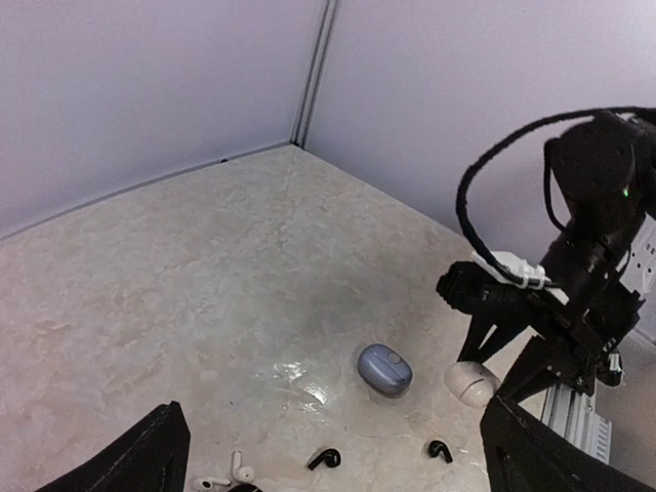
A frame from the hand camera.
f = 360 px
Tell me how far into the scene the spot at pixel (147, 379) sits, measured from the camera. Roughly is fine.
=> 31 centimetres
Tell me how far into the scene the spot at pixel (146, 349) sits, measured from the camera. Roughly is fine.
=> 34 centimetres
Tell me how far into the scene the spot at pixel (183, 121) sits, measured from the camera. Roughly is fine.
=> 62 centimetres
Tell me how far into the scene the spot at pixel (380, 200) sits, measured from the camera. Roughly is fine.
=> 73 centimetres
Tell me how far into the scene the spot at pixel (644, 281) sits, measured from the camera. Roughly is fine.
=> 37 centimetres
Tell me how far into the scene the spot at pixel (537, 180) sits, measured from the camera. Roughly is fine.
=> 63 centimetres
